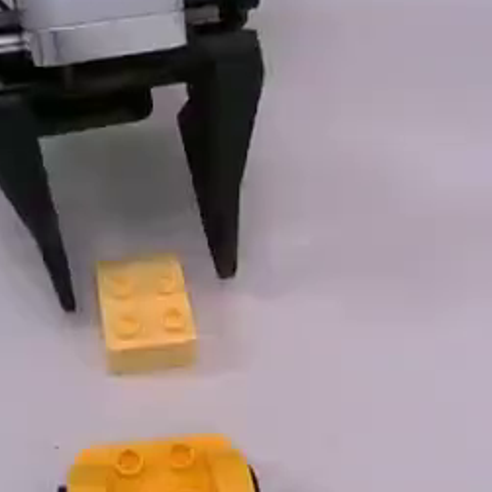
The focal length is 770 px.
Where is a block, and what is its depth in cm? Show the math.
Location: (142, 296)
Endpoints: (139, 260), (154, 369)
Apparent size = √((154 − 139)² + (369 − 260)²) = 110 px
Physical size ≈ 4.0 cm
Depth = focal length × physical size ÷ apparent size = 770 × 4.0 ÷ 110 = 28.0 cm
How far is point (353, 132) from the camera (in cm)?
36.2
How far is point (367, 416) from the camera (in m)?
0.280
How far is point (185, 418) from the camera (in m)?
0.273
